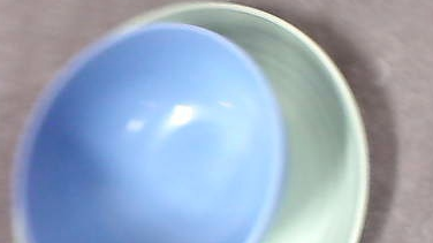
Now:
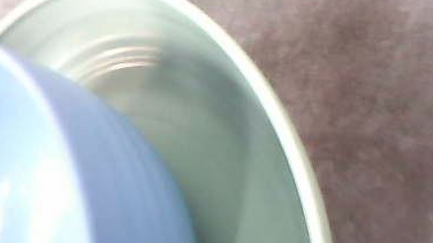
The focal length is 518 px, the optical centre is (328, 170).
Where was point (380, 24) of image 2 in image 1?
[50, 4]
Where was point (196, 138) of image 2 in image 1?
out of view
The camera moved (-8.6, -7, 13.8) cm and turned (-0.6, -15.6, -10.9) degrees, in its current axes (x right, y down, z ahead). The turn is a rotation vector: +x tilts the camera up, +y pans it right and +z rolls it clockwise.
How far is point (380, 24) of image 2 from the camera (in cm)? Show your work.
Match in image 1: (50, 4)
Lens distortion: small
Without the rotation = (50, 4) rotated by (0.6, 15.6, 10.9) degrees = (243, -19)
Shift in x = 243 − 380 = -137 px
Pixels from centre = 243 − 328 = -85 px
Depth = (focal length × move right − pixels from centre × move ahead) ÷ shift = (518 × (-8.6) − (-85) × 13.8) ÷ (-137) = (-4454.8 − (-1173)) ÷ (-137) = -3281.8 ÷ (-137) = 24.0 cm
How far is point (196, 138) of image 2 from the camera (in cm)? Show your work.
Match in image 1: out of view, so can't triangulate
Estimated depth ≈ 15.8 cm
